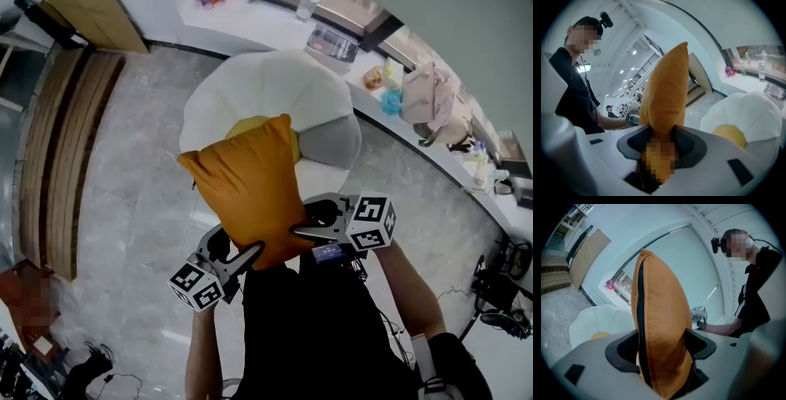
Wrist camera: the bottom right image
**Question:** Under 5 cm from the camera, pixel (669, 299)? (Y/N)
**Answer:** N

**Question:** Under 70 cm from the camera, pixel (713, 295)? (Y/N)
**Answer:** N

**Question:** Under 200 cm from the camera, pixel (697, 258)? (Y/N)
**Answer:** Y

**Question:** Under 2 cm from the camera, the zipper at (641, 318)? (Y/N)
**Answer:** N

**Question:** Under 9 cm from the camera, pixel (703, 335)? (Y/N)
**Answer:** Y

